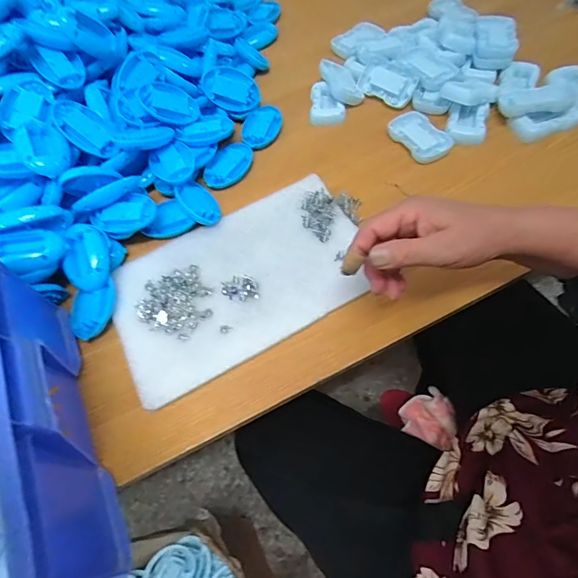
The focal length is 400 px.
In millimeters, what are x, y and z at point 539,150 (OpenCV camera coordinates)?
(346, -192, 552)

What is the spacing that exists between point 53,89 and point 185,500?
1003 millimetres

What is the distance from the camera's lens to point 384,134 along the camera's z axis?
1.901 ft

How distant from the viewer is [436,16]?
68.5 centimetres

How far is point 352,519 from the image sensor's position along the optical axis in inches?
18.17

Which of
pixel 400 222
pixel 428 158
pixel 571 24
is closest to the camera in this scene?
pixel 400 222

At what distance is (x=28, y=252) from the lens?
1.435ft

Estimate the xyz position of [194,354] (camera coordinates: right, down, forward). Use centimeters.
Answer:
(-10.2, 7.1, 43.1)

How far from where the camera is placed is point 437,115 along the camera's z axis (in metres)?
0.59

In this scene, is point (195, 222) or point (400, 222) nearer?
point (400, 222)

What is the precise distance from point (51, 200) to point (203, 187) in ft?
0.60

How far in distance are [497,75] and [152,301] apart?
1.983ft

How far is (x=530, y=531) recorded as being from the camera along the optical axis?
0.26m

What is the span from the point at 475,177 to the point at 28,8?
644 mm

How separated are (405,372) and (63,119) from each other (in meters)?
1.04

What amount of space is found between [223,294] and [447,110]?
16.72 inches

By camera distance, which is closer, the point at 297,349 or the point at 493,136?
the point at 297,349

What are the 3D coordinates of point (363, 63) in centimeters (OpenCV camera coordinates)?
(11.9, -35.9, 63.4)

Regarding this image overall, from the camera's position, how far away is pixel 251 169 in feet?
1.91

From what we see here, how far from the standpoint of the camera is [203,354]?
430 mm

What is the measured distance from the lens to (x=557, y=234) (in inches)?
13.15

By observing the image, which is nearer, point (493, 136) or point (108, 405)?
point (108, 405)

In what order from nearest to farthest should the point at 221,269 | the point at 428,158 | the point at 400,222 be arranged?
the point at 400,222
the point at 221,269
the point at 428,158
